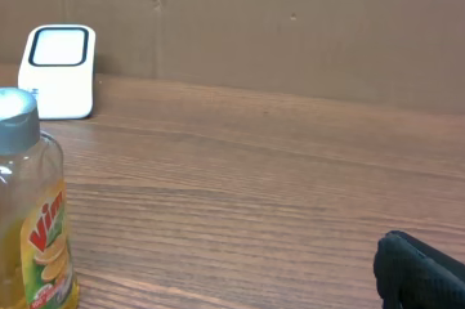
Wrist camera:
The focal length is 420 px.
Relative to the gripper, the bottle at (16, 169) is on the left.
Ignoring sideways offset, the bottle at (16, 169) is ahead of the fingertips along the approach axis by 0.107 m.
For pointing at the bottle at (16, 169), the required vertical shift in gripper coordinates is down.
